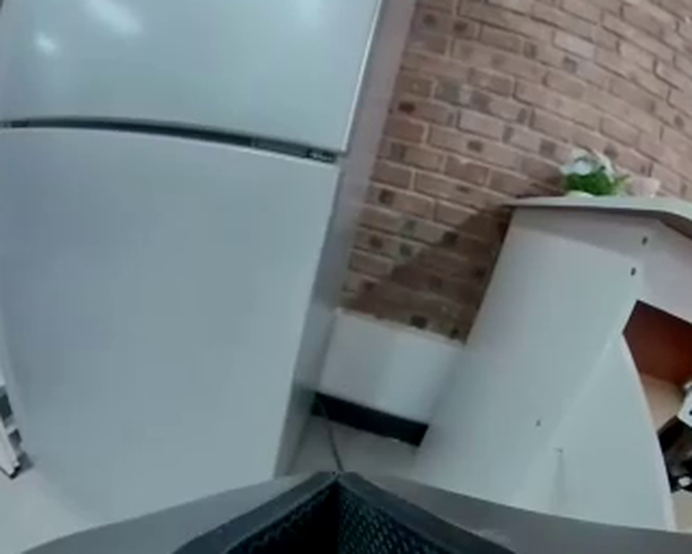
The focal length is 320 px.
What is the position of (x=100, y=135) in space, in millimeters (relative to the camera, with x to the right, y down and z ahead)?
(-230, -141, 258)

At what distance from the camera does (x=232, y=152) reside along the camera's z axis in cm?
25.2

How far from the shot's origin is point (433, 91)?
0.762 m

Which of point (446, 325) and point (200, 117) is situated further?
point (446, 325)

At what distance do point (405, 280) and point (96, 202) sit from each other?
732mm

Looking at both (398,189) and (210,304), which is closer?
(210,304)

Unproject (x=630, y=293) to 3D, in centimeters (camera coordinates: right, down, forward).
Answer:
(28.2, 0.9, 27.0)

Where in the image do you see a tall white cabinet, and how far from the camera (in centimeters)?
[193,133], 25.3 centimeters

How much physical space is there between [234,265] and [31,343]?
1.231 feet

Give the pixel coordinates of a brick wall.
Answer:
[602, 46]

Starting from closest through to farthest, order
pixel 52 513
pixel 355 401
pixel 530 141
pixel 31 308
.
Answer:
pixel 31 308 → pixel 52 513 → pixel 530 141 → pixel 355 401

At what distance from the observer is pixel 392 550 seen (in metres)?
0.067

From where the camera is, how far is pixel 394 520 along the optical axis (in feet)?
0.227

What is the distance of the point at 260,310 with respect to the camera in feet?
0.941

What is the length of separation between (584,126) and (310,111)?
83.1cm

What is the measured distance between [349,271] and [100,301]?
2.150 feet

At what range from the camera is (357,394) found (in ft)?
3.011

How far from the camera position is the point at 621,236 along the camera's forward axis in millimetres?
297

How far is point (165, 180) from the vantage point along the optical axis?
0.865 ft
